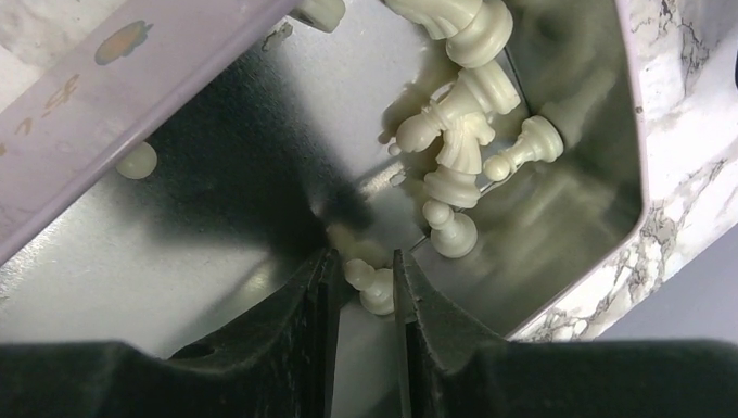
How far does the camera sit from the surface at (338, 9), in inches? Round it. 4 inches
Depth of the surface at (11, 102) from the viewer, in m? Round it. 0.09 metres
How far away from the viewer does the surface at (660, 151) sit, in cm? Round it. 21 centimetres
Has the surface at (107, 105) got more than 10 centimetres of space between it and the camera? no
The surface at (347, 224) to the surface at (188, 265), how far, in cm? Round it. 5 centimetres
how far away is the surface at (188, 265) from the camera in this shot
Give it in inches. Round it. 5 inches
